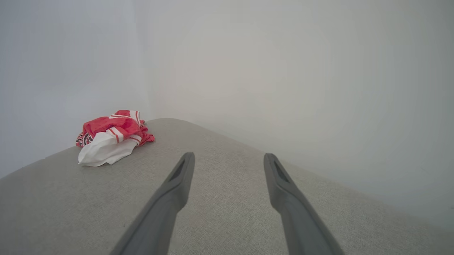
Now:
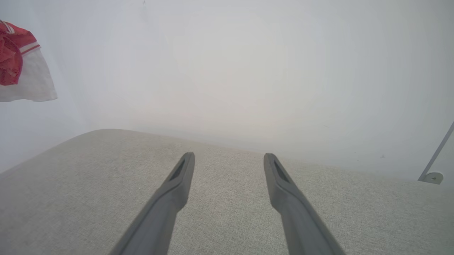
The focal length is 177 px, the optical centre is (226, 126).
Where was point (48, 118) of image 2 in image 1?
[124, 97]
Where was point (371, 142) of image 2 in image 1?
out of view
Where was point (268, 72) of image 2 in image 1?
[366, 92]
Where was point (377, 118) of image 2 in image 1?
out of view
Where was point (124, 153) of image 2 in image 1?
[195, 150]
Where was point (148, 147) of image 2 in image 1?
[218, 150]
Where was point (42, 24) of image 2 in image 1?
[133, 12]
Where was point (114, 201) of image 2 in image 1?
[191, 205]
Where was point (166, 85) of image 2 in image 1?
[239, 86]
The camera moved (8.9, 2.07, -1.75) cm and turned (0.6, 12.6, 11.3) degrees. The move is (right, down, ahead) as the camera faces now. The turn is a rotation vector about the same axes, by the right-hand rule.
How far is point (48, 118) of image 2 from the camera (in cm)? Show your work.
In image 1: (124, 97)
Lens distortion: too large to triangulate
Depth by eye ≈ 75.4 cm
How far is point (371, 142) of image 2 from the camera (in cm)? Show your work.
In image 1: out of view, so can't triangulate
Depth by eye ≈ 43.5 cm
